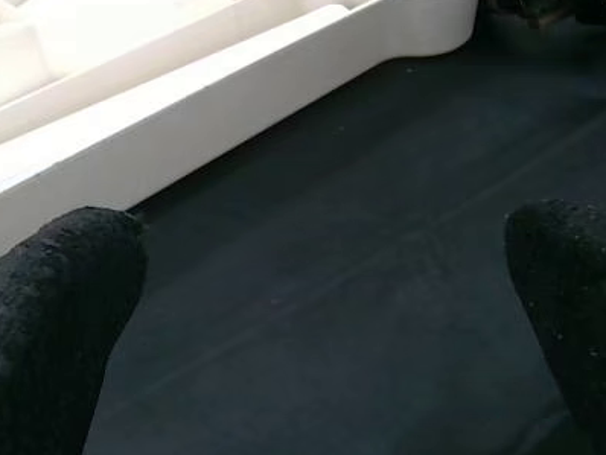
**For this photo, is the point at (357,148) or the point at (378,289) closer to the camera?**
The point at (378,289).

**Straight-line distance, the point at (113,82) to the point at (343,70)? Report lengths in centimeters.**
Roughly 11.2 centimeters.

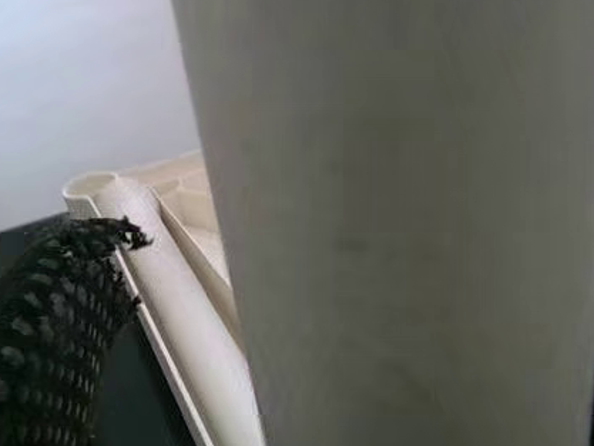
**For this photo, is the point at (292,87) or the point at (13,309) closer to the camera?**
The point at (292,87).

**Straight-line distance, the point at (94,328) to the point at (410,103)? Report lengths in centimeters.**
Roughly 5.6 centimeters.

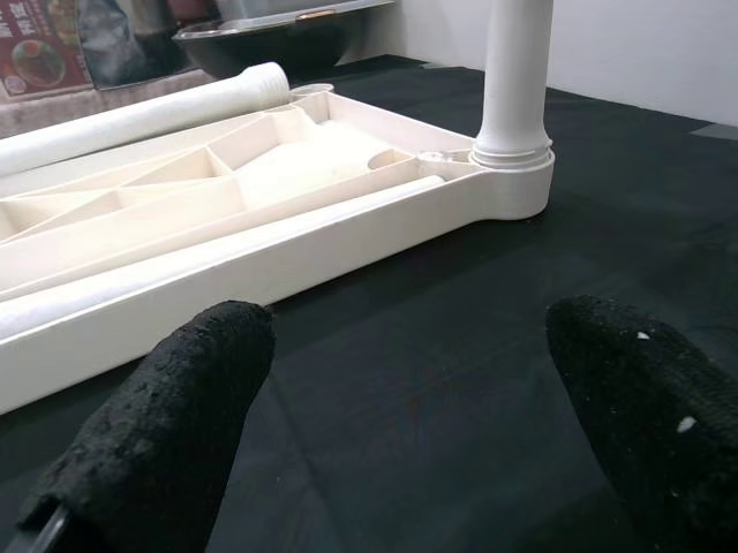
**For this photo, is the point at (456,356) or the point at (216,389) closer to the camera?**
The point at (216,389).

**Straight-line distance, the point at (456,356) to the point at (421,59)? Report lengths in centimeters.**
Roughly 71.5 centimeters.

